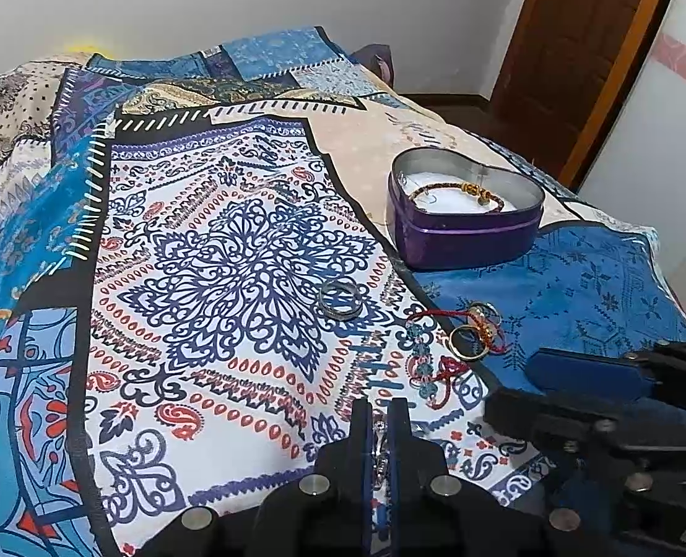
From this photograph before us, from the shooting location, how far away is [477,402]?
0.489 ft

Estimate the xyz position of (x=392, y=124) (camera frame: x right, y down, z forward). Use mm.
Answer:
(44, -149, 344)

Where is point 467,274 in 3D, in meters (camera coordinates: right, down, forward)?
(0.069, -0.003, 0.204)

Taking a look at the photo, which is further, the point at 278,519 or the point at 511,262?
the point at 511,262

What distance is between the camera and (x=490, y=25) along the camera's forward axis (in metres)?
1.64

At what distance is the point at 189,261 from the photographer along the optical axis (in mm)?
195

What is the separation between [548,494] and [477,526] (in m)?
0.08

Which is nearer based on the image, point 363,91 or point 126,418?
point 126,418

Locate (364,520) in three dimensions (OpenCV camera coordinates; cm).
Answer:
(0.4, 5.2, 7.0)

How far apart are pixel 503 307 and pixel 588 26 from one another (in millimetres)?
1924

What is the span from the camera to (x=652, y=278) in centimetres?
20.5

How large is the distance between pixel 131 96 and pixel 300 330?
0.949 ft

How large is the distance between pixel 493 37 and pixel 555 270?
2154 mm

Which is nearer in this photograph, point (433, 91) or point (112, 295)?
point (112, 295)

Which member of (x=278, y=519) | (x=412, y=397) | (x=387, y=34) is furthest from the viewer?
(x=387, y=34)

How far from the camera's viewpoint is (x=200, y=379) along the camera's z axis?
13.1cm

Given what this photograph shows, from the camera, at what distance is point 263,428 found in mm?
116

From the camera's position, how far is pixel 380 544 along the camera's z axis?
0.316ft

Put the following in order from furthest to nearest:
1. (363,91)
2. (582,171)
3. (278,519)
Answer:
(582,171) → (363,91) → (278,519)

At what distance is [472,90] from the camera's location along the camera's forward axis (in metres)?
1.99

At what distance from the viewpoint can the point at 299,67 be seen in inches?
24.75

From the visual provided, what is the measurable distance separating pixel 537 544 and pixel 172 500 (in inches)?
3.83

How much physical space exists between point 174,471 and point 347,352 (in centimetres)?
9.1
